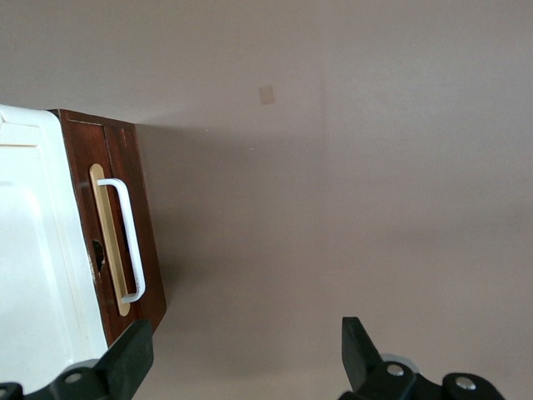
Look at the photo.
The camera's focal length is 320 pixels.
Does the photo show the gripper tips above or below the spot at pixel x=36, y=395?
above
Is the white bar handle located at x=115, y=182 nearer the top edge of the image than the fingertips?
yes
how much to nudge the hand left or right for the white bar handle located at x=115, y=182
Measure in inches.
left 7.2
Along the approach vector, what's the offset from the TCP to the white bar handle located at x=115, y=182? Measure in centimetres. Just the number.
26.0
